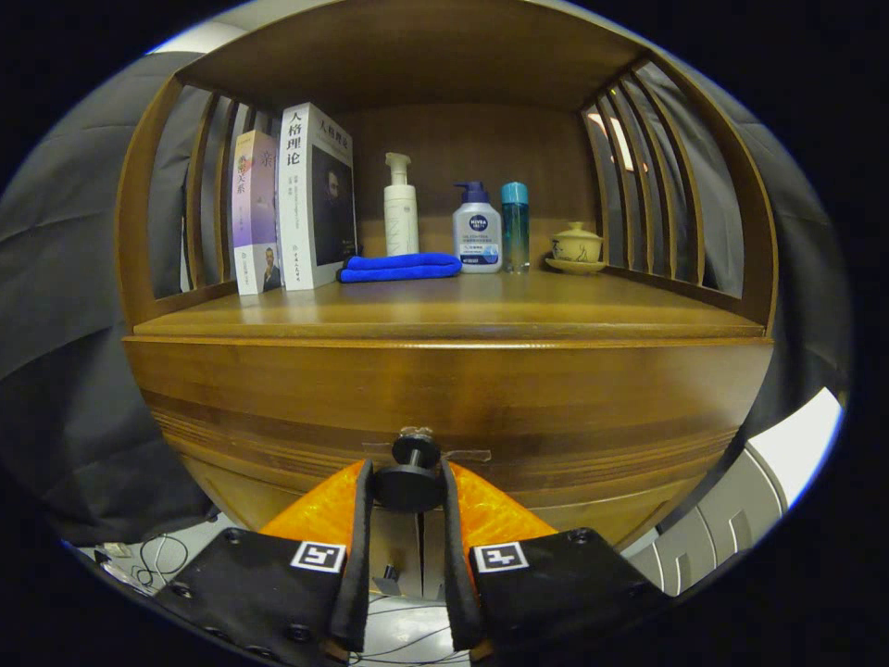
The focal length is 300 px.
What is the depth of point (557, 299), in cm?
19.7
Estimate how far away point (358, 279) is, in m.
0.322
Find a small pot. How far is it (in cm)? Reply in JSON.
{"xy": [576, 244], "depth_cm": 33.0}
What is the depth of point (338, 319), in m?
0.169
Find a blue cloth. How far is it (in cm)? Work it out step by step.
Pixel: (424, 265)
Opposite edges: (340, 270), (460, 263)
Span in pixels = √((460 - 340)² + (270 - 263)²) = 120 px
Real span ≈ 13.5 cm
Depth = focal length · real span / span in pixels = 300 · 13.5 / 120 = 33.8 cm
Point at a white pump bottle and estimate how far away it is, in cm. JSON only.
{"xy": [399, 193], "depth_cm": 34.2}
